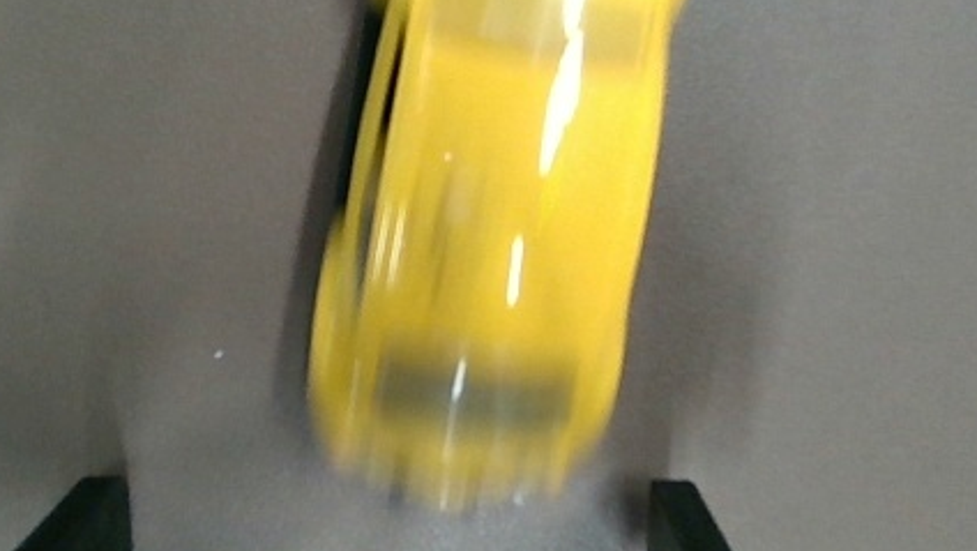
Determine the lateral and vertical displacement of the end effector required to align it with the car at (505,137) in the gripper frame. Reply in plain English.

To aim the arm at the car at (505,137), jog it 1.7 cm to the right and 7.0 cm up.

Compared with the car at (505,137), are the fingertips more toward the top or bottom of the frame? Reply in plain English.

The fingertips are nearer the bottom of the frame than the car at (505,137).

